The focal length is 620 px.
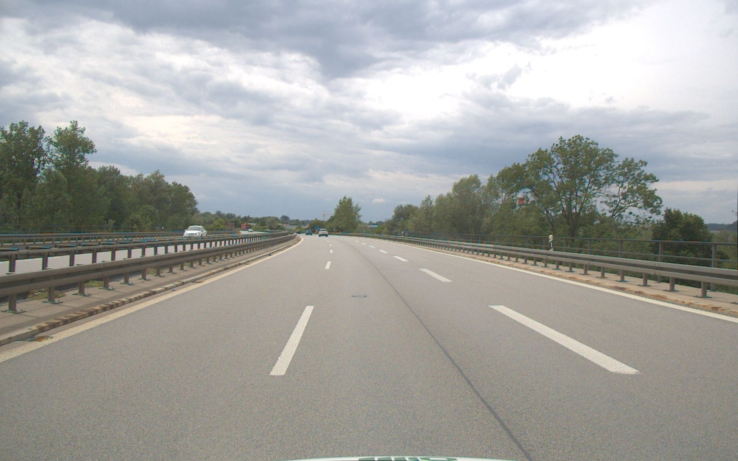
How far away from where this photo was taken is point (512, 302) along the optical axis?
503 inches

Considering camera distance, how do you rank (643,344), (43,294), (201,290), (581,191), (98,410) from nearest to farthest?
(98,410) < (643,344) < (43,294) < (201,290) < (581,191)

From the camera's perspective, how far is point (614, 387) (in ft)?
19.3

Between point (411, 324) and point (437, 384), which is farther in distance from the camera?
point (411, 324)

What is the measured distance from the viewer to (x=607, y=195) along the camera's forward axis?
65627mm

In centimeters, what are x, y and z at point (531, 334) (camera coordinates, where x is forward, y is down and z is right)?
(884, 146, 223)

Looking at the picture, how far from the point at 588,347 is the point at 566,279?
34.9 ft

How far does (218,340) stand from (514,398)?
14.6ft

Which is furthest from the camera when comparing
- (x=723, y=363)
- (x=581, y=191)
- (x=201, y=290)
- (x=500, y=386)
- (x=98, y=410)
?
(x=581, y=191)

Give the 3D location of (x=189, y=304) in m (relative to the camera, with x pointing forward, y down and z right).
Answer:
(12.55, 1.49, -3.75)

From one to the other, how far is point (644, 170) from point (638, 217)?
6.15 m

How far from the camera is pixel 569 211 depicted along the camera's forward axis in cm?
6986

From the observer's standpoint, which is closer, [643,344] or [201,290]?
[643,344]

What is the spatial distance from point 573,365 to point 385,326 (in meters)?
3.47

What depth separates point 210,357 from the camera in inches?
286

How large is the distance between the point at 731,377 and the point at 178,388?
5478 millimetres

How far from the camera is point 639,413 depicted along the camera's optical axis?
5057 mm

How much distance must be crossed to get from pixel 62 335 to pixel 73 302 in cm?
289

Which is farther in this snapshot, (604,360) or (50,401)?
(604,360)

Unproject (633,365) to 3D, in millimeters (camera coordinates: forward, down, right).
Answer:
(6875, 1463, 2864)

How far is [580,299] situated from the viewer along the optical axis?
13.1 m

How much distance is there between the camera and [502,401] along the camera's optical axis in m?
5.46

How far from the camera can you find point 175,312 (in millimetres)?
11255
